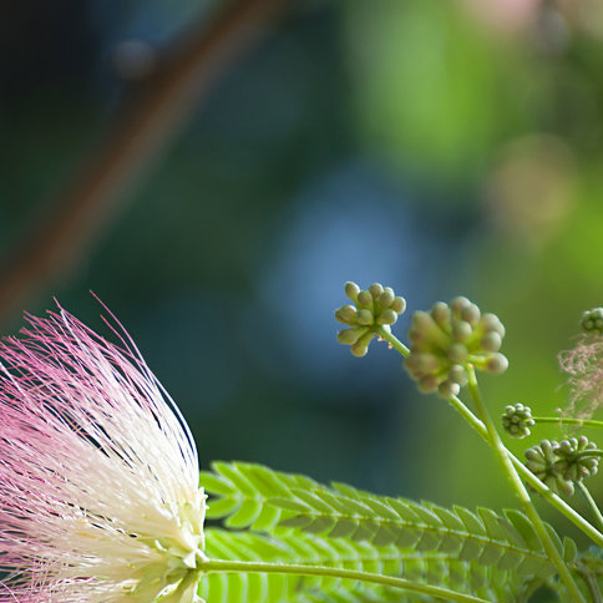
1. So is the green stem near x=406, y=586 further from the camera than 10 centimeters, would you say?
yes
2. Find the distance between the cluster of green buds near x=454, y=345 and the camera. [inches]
about 8.5 inches
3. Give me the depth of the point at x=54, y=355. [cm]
about 24.6 centimeters
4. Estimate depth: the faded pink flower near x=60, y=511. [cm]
about 24.6 centimeters
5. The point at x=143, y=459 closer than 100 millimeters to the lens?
no
